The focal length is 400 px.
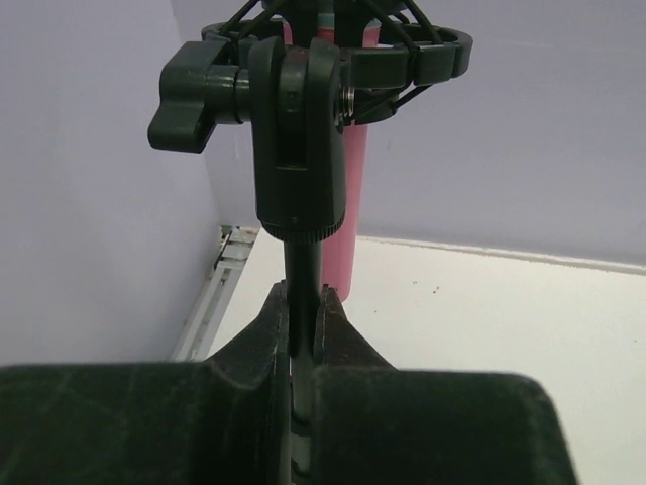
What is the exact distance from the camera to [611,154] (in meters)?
0.404

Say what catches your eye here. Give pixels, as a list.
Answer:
- pink microphone [355,202]

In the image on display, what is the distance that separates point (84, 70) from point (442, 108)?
1.023 ft

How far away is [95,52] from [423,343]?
36.9cm

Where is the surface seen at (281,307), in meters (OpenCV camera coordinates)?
(-0.013, 0.018, 0.119)

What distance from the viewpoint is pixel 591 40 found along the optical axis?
1.114ft

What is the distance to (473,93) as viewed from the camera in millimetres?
383

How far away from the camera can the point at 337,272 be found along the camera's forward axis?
0.202 m

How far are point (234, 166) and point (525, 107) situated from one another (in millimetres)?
322

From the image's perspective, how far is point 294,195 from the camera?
3.48 inches

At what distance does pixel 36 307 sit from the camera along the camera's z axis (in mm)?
240

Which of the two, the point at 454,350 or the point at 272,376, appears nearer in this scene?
the point at 272,376

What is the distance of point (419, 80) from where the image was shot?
111 millimetres

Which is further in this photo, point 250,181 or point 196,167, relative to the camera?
point 250,181

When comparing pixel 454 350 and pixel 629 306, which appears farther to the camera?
pixel 629 306

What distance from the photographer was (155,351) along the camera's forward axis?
38.6 centimetres

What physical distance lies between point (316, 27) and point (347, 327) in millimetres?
90

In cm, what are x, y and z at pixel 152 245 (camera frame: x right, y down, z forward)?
(-16.2, -0.2, 37.0)
